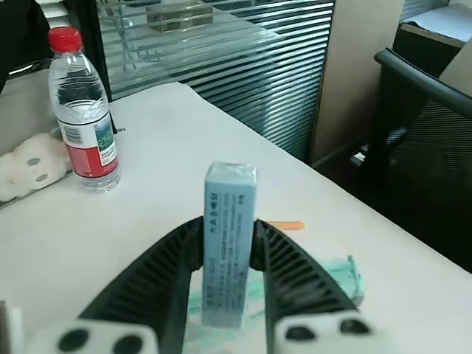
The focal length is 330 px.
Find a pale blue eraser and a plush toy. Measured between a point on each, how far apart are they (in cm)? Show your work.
Pale blue eraser: at (227, 244), depth: about 12.7 cm
Plush toy: at (29, 166), depth: about 44.8 cm
Difference in the image plane: about 28.3 cm
Depth difference = 44.8 - 12.7 = 32.1 cm
Total distance = sqrt(difference in the image plane^2 + depth difference^2) = sqrt(28.3^2 + 32.1^2) = 42.8 cm
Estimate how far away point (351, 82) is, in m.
1.165
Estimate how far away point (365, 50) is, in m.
1.102
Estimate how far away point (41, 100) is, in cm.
45.2
